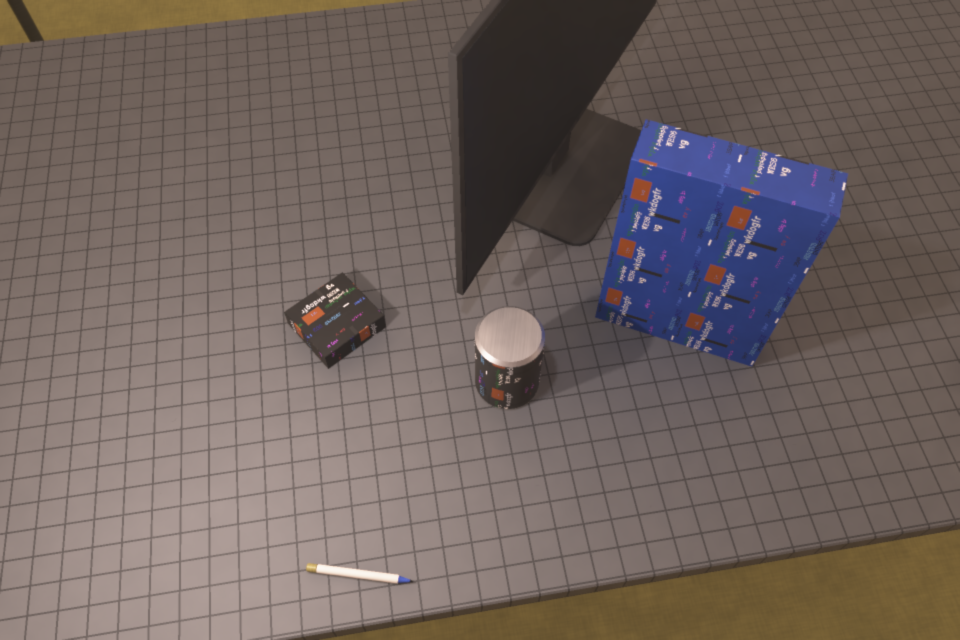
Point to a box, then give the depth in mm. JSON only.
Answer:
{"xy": [335, 320], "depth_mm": 1001}

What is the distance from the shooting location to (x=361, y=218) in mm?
1114

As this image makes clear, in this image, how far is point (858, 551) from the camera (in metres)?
1.614

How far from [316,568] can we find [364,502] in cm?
8.4

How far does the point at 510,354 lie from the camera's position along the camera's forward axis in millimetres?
886

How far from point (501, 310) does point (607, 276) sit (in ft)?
0.437

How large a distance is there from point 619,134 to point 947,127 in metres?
0.462

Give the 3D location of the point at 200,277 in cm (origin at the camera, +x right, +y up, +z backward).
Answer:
(-34.7, 5.3, -106.6)

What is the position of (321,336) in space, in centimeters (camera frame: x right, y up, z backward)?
(-18.3, -1.9, -99.0)

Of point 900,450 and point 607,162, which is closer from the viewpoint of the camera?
point 900,450

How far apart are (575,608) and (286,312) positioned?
865mm

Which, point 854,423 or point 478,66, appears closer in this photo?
point 478,66

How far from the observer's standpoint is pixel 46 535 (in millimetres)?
899

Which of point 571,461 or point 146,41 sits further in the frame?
point 146,41

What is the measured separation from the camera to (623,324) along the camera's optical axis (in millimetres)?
1027

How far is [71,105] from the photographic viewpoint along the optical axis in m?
1.216

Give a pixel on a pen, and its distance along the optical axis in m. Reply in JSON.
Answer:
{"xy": [356, 573], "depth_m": 0.872}

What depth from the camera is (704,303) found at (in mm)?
936

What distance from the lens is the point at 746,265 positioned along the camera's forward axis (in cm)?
85.9
